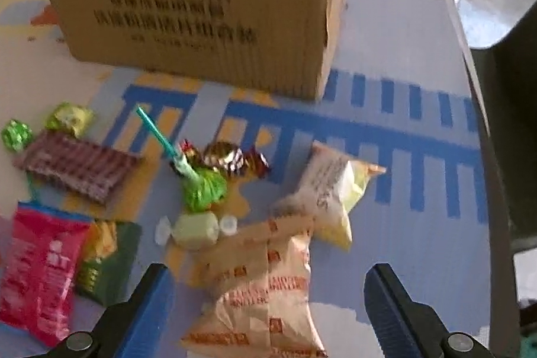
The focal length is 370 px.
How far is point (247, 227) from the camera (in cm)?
19.6
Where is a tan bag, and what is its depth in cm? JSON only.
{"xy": [264, 296], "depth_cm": 14.8}
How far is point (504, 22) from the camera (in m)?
1.706
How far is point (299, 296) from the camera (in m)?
0.152
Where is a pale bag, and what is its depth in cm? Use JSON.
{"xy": [333, 192], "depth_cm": 18.8}
